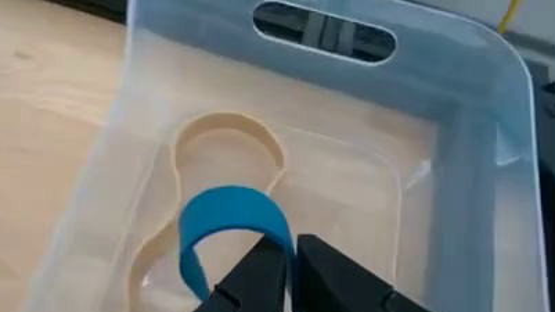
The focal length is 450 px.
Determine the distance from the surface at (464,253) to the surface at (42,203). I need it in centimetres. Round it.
19
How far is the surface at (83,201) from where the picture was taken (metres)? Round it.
0.19
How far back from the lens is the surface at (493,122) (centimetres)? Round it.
23
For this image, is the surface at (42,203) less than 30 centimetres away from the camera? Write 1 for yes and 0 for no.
1
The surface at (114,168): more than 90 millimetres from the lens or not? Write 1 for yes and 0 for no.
1
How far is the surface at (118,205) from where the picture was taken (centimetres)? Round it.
19
